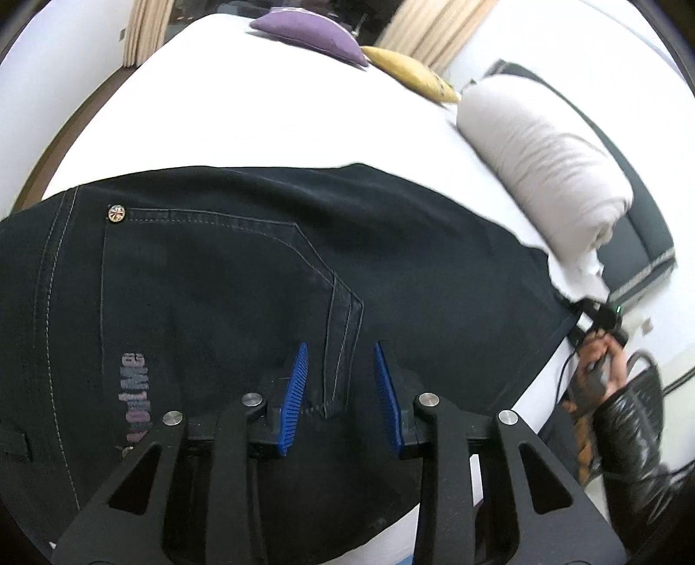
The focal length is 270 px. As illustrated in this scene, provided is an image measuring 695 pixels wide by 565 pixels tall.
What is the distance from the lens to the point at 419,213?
25.4 centimetres

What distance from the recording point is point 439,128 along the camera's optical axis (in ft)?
2.109

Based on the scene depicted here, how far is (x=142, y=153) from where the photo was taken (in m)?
0.164

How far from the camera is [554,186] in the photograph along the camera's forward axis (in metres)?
0.521

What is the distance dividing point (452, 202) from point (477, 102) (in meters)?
0.590

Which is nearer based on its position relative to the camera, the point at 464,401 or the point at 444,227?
the point at 464,401

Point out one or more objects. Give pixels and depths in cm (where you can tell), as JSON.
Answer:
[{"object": "rolled beige duvet", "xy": [539, 173], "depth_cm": 54.1}, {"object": "yellow cushion", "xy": [408, 72], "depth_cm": 85.0}, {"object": "purple cushion", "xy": [308, 32]}, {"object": "white bed", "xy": [269, 113], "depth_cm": 27.8}]

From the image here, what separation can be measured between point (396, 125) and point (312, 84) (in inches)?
7.26

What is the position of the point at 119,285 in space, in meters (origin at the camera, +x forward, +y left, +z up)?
(0.105, 0.119, -0.002)

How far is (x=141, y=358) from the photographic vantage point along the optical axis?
9.8 centimetres

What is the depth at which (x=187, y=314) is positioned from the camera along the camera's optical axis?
0.392 ft

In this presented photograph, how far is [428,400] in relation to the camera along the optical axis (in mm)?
73

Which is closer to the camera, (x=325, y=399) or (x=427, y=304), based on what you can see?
(x=325, y=399)

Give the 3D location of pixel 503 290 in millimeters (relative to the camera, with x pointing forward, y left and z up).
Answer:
(274, -189, -11)

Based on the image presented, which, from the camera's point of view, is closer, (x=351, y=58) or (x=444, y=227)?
(x=444, y=227)

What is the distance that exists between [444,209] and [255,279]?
0.238 metres

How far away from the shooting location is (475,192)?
1.514 feet

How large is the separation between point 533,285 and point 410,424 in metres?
0.369
